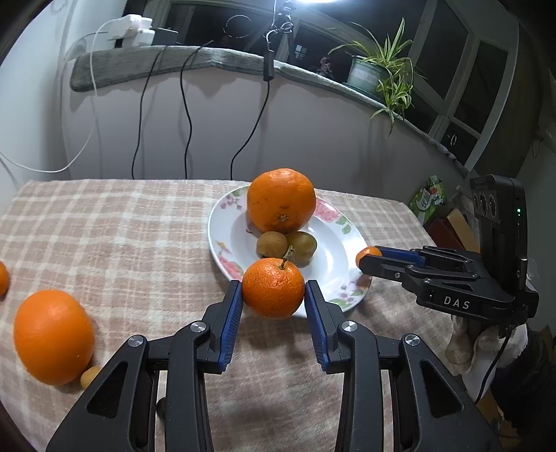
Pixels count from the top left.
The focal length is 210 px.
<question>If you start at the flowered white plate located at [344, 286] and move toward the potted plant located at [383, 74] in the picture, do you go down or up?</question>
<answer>Up.</answer>
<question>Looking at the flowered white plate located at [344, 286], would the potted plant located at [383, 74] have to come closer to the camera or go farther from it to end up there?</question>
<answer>Closer.</answer>
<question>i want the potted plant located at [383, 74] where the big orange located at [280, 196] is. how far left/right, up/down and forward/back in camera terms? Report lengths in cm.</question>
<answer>28.9 cm to the left / 39.2 cm down / 20.6 cm back.</answer>
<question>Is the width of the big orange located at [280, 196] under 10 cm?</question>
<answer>Yes.</answer>
